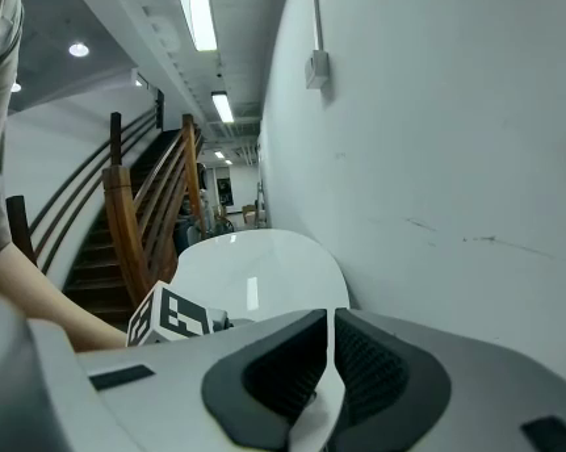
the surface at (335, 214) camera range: 57.0 centimetres
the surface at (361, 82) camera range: 31.2 centimetres
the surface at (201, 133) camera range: 400.0 centimetres
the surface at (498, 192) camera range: 11.7 centimetres
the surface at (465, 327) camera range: 16.8 centimetres
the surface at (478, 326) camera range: 14.8 centimetres
